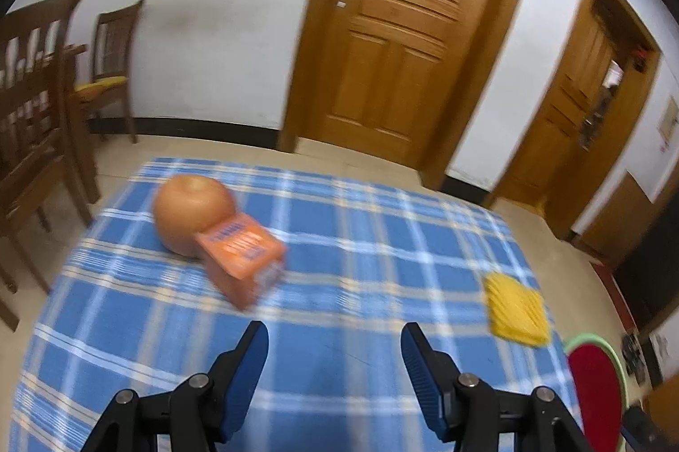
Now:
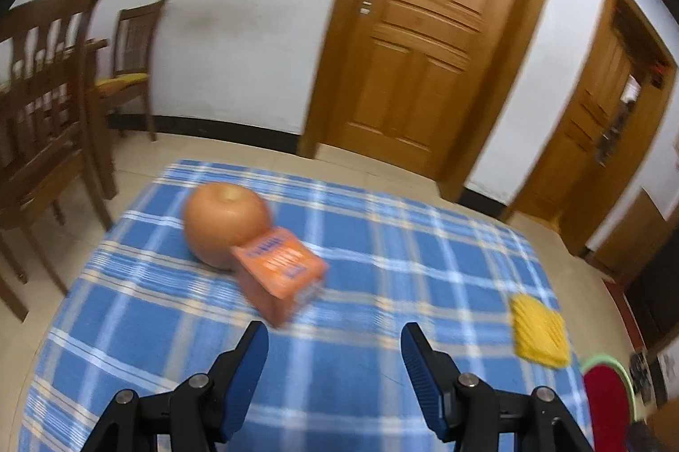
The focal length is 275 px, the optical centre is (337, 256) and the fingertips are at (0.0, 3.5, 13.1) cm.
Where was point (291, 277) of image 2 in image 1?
[250, 259]
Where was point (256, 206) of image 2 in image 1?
[221, 195]
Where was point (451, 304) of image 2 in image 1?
[420, 284]
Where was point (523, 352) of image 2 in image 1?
[498, 330]
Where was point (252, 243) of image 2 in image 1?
[214, 228]
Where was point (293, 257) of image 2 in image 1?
[253, 240]
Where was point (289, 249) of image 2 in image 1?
[250, 233]
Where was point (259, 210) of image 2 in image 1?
[224, 198]
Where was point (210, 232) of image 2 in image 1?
[177, 221]
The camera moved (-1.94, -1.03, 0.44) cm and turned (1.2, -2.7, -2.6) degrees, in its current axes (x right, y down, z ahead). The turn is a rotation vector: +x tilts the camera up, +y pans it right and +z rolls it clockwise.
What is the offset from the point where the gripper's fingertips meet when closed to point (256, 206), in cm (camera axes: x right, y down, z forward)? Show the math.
Same point in image 1: (221, 195)
Lens distortion: too large to triangulate
Depth ≈ 19.6 cm
Right of the camera ≈ -6.0 cm
Down from the camera ≈ -3.8 cm
Offset = (right, down, depth) - fingertips = (-6.0, -3.8, 19.6) - (0.0, 3.5, 13.1) = (-6.0, -7.3, 6.5) cm
Would closing now pinch that exact spot? no
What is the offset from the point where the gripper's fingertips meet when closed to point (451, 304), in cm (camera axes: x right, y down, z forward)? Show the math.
Same point in image 1: (420, 284)
Lens distortion: too large to triangulate
Depth ≈ 24.6 cm
Right of the camera ≈ 11.0 cm
Down from the camera ≈ 4.6 cm
Offset = (right, down, depth) - fingertips = (11.0, 4.6, 24.6) - (0.0, 3.5, 13.1) = (11.0, 1.1, 11.5) cm
Would closing now pinch that exact spot? no
